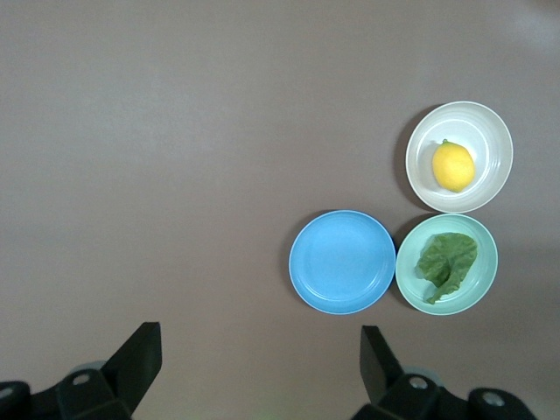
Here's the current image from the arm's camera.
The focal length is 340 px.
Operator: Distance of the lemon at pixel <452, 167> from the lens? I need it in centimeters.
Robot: Approximately 56.8 centimeters.
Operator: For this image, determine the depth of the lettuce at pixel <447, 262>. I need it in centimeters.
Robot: Approximately 64.4 centimeters.
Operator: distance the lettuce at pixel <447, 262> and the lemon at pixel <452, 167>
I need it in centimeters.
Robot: Approximately 19.0 centimeters.
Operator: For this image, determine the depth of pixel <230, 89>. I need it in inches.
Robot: Approximately 23.0 inches.
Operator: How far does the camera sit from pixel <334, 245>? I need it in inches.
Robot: Approximately 24.8 inches.
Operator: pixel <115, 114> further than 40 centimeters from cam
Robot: Yes.
